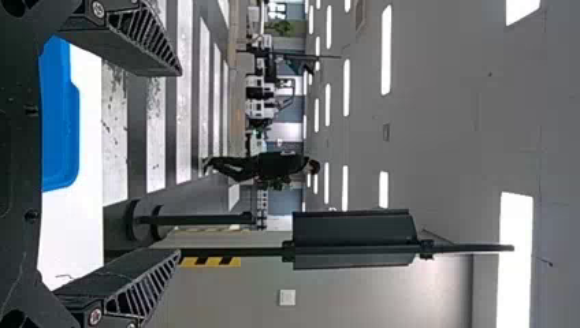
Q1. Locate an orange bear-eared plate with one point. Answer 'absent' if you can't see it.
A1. absent

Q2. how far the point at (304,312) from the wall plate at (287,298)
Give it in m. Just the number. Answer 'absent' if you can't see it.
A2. 0.17

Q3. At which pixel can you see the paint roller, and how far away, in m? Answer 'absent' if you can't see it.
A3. absent

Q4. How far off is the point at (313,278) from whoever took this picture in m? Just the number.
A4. 2.30

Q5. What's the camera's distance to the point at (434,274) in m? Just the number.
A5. 2.39

